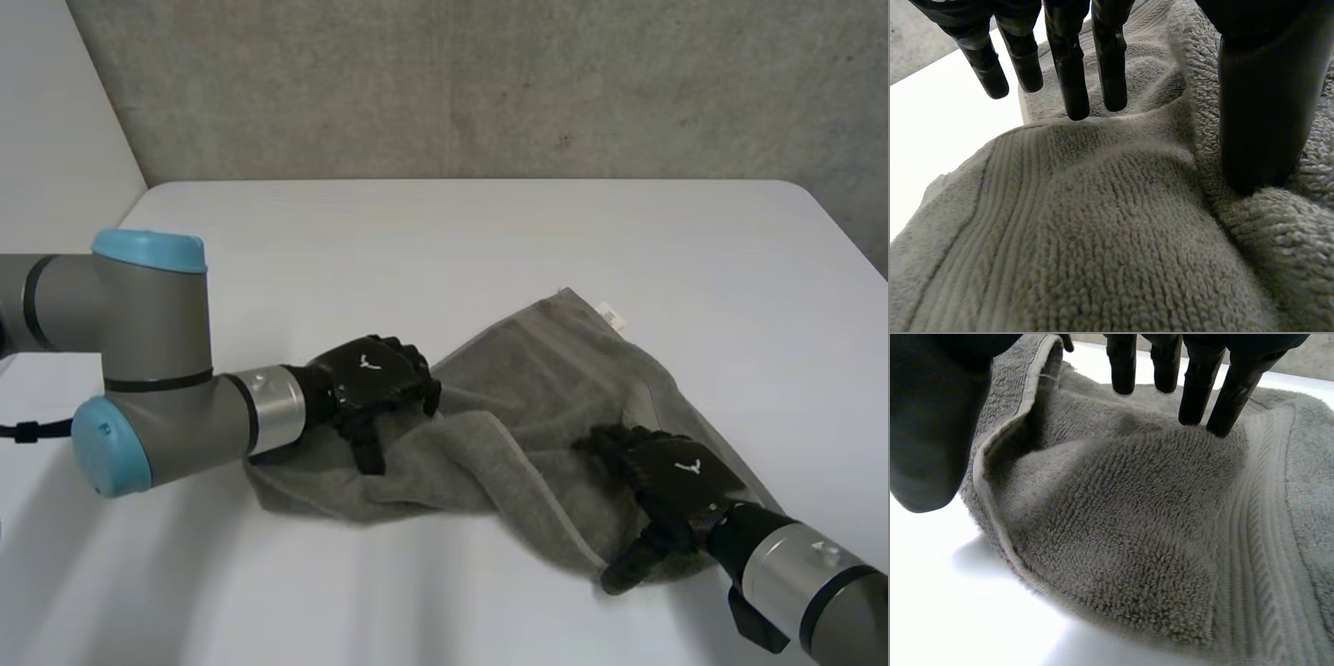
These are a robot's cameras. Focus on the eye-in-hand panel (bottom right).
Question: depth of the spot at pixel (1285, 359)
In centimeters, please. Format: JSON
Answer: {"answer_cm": 61.0}

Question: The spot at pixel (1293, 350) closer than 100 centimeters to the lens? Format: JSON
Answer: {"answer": true}

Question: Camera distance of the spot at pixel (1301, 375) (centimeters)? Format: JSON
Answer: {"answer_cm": 60.4}

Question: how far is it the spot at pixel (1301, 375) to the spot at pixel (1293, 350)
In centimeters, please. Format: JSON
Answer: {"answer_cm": 5.8}

